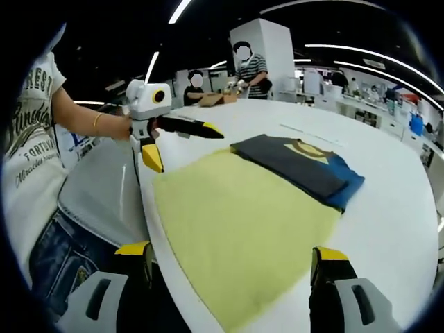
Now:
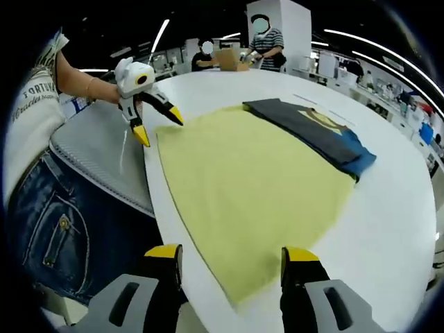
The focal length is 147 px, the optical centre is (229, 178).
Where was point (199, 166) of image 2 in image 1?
[192, 219]
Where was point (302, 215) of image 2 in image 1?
[286, 257]
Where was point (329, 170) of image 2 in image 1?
[314, 207]
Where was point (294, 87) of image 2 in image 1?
[280, 115]
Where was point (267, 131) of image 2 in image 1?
[253, 175]
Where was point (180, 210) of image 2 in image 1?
[179, 260]
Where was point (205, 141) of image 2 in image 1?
[196, 191]
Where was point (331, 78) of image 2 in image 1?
[318, 95]
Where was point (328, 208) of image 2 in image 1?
[312, 246]
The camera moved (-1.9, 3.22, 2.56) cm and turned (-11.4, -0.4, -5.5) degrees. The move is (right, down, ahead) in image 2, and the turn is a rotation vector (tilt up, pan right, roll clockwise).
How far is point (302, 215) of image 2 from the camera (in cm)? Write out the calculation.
Same point in image 1: (286, 257)
Lens distortion: too large to triangulate
Depth ≈ 15.3 cm
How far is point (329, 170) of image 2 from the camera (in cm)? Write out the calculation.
Same point in image 1: (314, 207)
Lens distortion: too large to triangulate
Depth ≈ 19.8 cm
